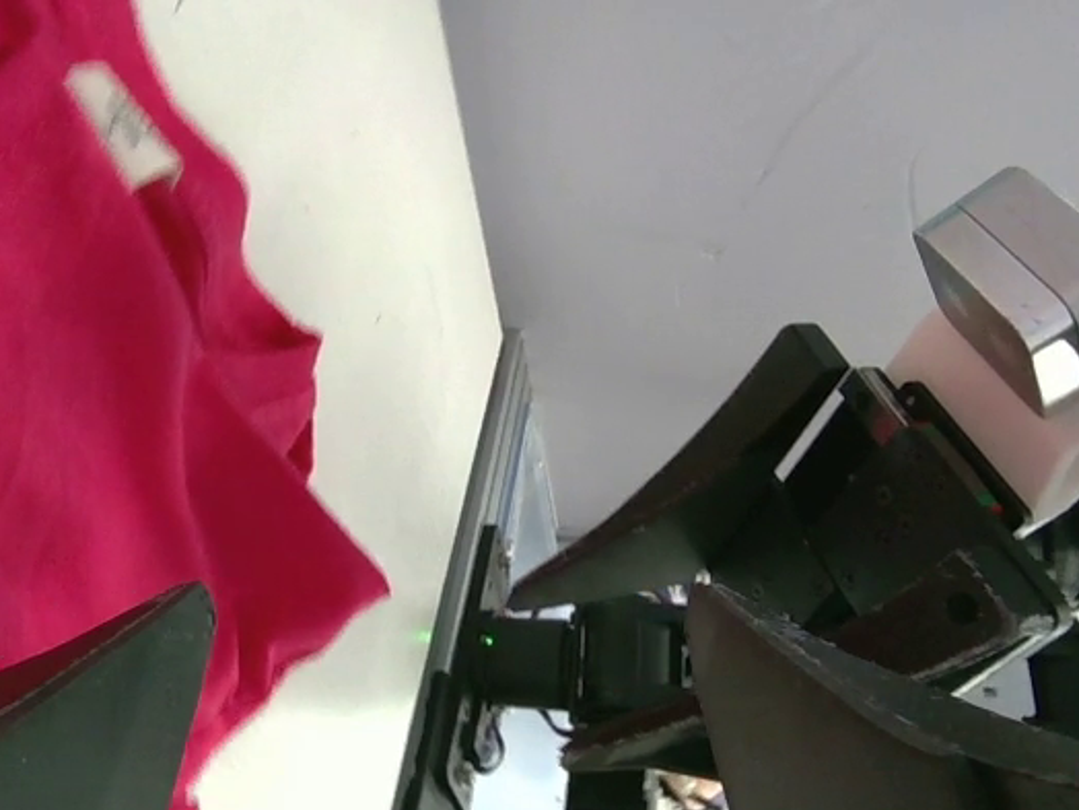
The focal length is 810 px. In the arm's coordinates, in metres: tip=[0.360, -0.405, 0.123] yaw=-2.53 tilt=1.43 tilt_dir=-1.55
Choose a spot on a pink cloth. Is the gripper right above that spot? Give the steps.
Pink cloth: pixel (52, 396)
Going straight down, the gripper lands at: (29, 596)
Gap right in the picture ≈ 0.001 m
Gap up in the picture ≈ 0.043 m
Picture right, in the arm's axes = (cos(yaw), sin(yaw)) = (cos(-2.53), sin(-2.53)) = (-0.819, -0.574)
Picture up, in the arm's axes = (-sin(yaw), cos(yaw)) = (0.574, -0.819)
Move = gap right · picture right + gap up · picture up = 0.001 · (-0.819, -0.574) + 0.043 · (0.574, -0.819) = (0.024, -0.036) m
New position = tip + move = (0.360, -0.405) + (0.024, -0.036) = (0.384, -0.441) m
Length of the move = √(0.024² + (-0.036)²) = 0.043 m
Lined up (within 0.02 m)? 0.043 ≥ 0.02, so no
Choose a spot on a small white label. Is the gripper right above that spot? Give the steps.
Small white label: pixel (145, 159)
Going straight down, the gripper lands at: (29, 596)
Gap right in the picture ≈ 0.022 m
Gap up in the picture ≈ 0.108 m
Picture right, in the arm's axes = (cos(yaw), sin(yaw)) = (cos(-2.53), sin(-2.53)) = (-0.819, -0.574)
Picture up, in the arm's axes = (-sin(yaw), cos(yaw)) = (0.574, -0.819)
Move = gap right · picture right + gap up · picture up = 0.022 · (-0.819, -0.574) + 0.108 · (0.574, -0.819) = (0.044, -0.101) m
New position = tip + move = (0.360, -0.405) + (0.044, -0.101) = (0.404, -0.506) m
Length of the move = √(0.044² + (-0.101)²) = 0.110 m
Lined up (within 0.02 m)? 0.110 ≥ 0.02, so no
